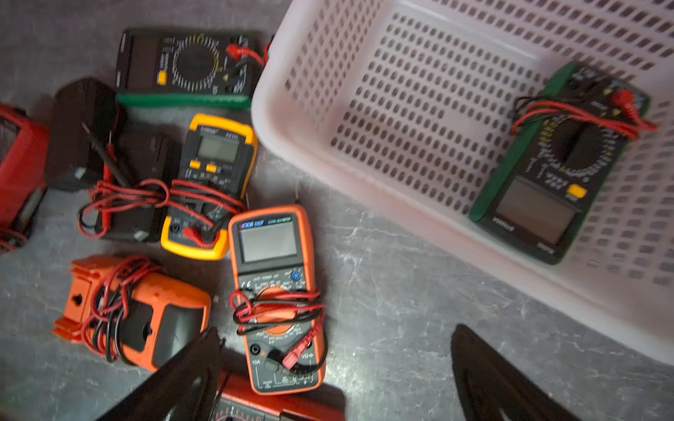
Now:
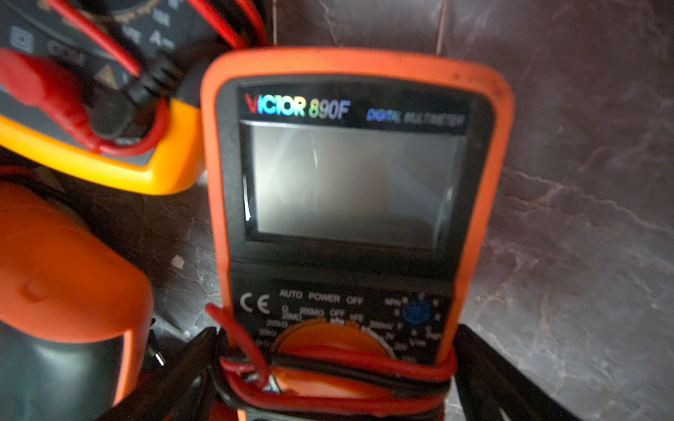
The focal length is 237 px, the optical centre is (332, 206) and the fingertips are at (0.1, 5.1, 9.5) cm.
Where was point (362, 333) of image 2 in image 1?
[281, 288]
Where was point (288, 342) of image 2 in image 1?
[258, 297]
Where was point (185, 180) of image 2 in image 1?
[222, 253]
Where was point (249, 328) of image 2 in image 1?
[245, 295]
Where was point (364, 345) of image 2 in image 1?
[282, 291]
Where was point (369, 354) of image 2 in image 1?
[284, 295]
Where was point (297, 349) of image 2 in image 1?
[261, 297]
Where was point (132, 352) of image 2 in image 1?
[205, 314]
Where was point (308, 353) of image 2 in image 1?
[264, 299]
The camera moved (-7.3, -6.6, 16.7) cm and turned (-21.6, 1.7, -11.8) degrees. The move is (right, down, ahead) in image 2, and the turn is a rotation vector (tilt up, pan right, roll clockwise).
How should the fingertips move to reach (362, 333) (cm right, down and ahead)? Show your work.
Same point in image 1: (281, 288)
Lens distortion: small
With the camera's turn undone = (281, 288) rotated by (21.6, -1.7, 11.8) degrees = (270, 184)
Parallax in y = 184 - 333 = -149 px
Pixels from centre = 184 - 206 = -22 px
Depth = (focal length × move down - pixels from centre × move ahead) / parallax = (237 × (-6.6) - (-22) × 16.7) / (-149) = (-1564.2 - (-367.4)) / (-149) = -1196.8 / (-149) = 8.0 cm
Right of the camera ≈ 1.0 cm
Down from the camera ≈ 4.0 cm
Offset = (right, down, depth) - fingertips = (1.0, 4.0, 8.0) - (0.1, 5.1, 9.5) = (0.9, -1.1, -1.5) cm
Would the fingertips close on that exact spot? maybe
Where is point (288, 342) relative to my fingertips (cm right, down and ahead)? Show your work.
Same point in image 1: (258, 297)
Lens distortion: small
With the camera's turn undone = (258, 297) rotated by (21.6, -1.7, 11.8) degrees = (247, 188)
Parallax in y = 188 - 342 = -154 px
Pixels from centre = 188 - 206 = -18 px
Depth = (focal length × move down - pixels from centre × move ahead) / parallax = (237 × (-6.6) - (-18) × 16.7) / (-154) = (-1564.2 - (-300.6)) / (-154) = -1263.6 / (-154) = 8.2 cm
Right of the camera ≈ -1.5 cm
Down from the camera ≈ 4.4 cm
Offset = (right, down, depth) - fingertips = (-1.5, 4.4, 8.2) - (0.1, 5.1, 9.5) = (-1.6, -0.7, -1.3) cm
Would the fingertips close on that exact spot? maybe
